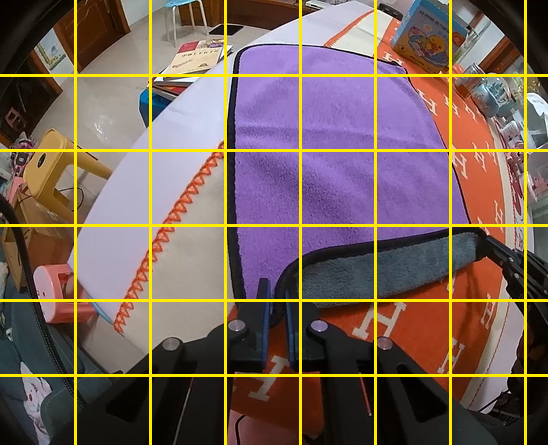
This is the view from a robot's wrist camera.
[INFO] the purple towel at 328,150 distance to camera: 17.8 centimetres
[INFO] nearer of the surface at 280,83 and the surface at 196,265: the surface at 196,265
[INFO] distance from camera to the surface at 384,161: 18.4 centimetres
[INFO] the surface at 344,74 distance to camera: 20.9 centimetres
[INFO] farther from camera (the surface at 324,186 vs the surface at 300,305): the surface at 324,186
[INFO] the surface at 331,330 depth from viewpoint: 7.2 centimetres
